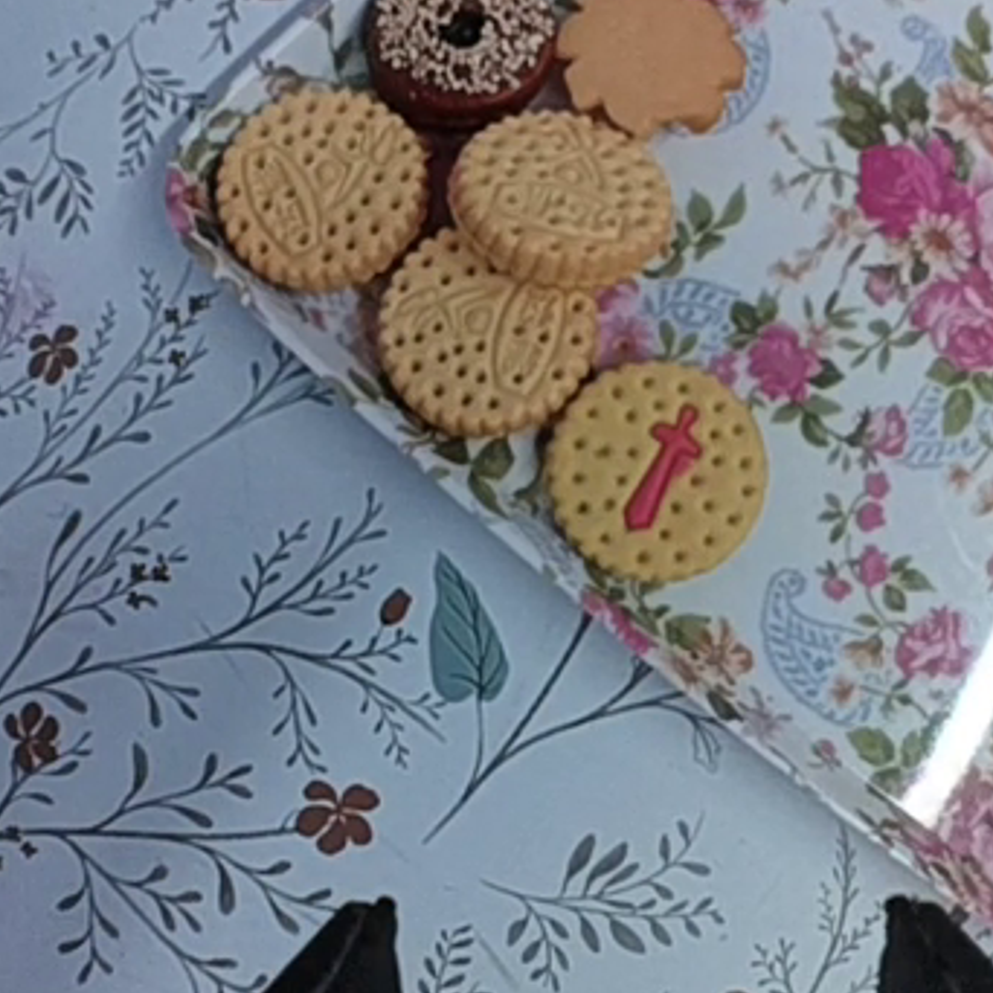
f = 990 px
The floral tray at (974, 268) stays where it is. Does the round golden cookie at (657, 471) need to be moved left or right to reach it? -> right
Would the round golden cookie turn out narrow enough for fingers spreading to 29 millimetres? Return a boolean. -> false
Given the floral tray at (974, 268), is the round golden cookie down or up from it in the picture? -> down
